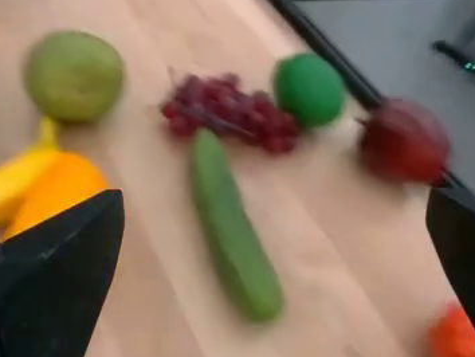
- lateral correction for the green round fruit at [309, 90]: right
- gripper lateral delta to the dark red apple (cm; use signs: + is left): -15
